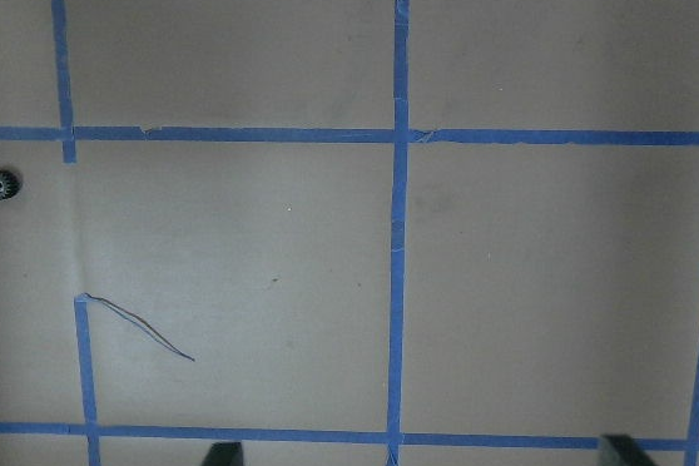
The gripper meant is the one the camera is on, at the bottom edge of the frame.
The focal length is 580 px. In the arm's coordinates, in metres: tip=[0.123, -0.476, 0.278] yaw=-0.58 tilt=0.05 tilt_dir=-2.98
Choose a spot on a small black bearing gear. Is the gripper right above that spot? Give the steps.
Small black bearing gear: pixel (0, 184)
Spot straight below the gripper: (406, 270)
Offset right in the picture ≈ -0.302 m
Offset up in the picture ≈ 0.071 m
Picture right, in the arm's axes = (cos(yaw), sin(yaw)) = (cos(-0.58), sin(-0.58)) = (0.836, -0.548)
Picture up, in the arm's axes = (-sin(yaw), cos(yaw)) = (0.548, 0.836)
Move = offset right × picture right + offset up × picture up = -0.302 × (0.836, -0.548) + 0.071 × (0.548, 0.836) = (-0.214, 0.225) m
Target = tip + move = (0.123, -0.476) + (-0.214, 0.225) = (-0.091, -0.251) m
Distance to move = √((-0.214)² + 0.225²) = 0.311 m
Lined up (within 0.02 m)? 0.311 ≥ 0.02, so no
